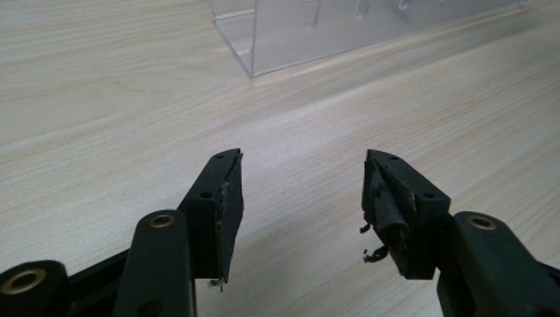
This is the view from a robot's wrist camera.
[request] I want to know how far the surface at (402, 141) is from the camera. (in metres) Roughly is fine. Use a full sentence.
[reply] Judging by eye, the surface at (402, 141) is 0.17 m from the camera.
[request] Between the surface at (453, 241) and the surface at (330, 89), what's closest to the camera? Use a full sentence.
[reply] Out of the surface at (453, 241) and the surface at (330, 89), closest to the camera is the surface at (453, 241).
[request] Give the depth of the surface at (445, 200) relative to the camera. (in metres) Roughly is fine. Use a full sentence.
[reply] Seen from the camera, the surface at (445, 200) lies at a depth of 0.07 m.
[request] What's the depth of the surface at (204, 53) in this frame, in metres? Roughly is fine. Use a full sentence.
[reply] The estimated depth of the surface at (204, 53) from the camera is 0.19 m.
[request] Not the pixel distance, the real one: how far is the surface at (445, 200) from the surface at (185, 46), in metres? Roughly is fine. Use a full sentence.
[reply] The vector from the surface at (445, 200) to the surface at (185, 46) has a length of 0.18 m.
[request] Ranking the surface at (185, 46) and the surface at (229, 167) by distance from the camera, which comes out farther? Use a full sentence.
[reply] Of the surface at (185, 46) and the surface at (229, 167), the more distant from the viewpoint is the surface at (185, 46).
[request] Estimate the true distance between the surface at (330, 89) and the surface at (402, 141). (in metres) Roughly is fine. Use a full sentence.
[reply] Going straight from the surface at (330, 89) to the surface at (402, 141) covers 0.06 m.
